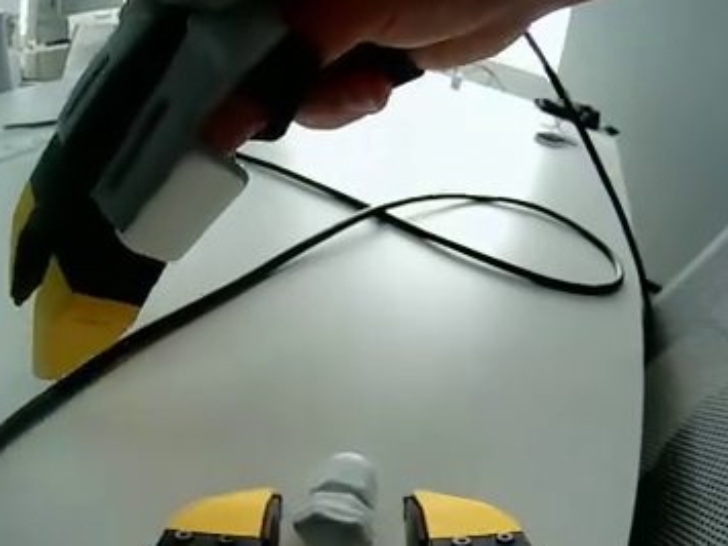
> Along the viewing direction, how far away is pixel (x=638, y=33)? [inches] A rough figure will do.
64 inches.
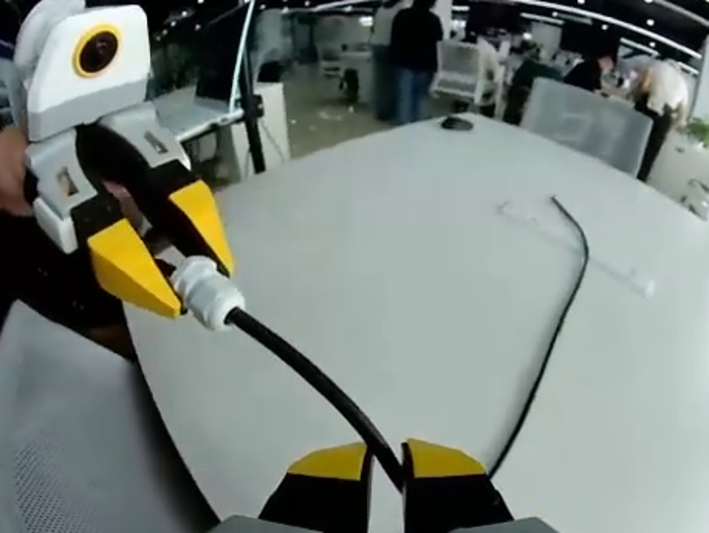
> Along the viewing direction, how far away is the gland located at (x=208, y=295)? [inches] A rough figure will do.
4 inches.
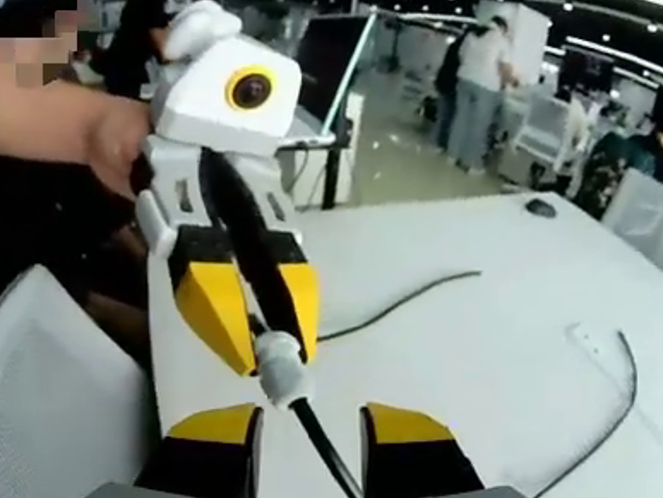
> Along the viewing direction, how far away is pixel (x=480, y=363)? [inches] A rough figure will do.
17 inches.
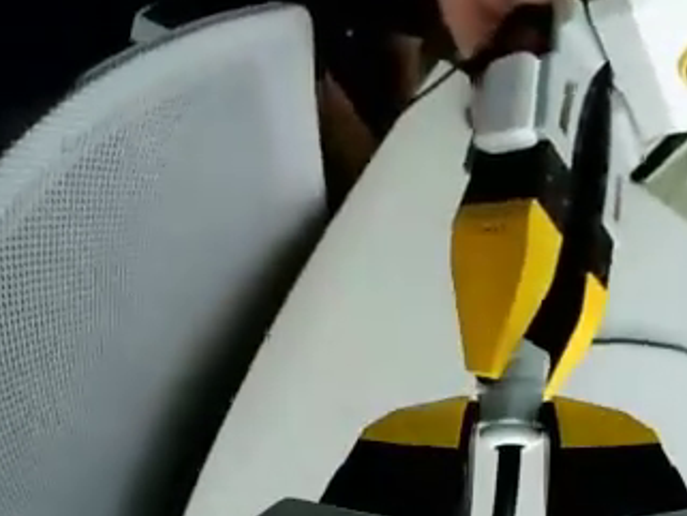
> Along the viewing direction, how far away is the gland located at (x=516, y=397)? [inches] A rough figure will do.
4 inches.
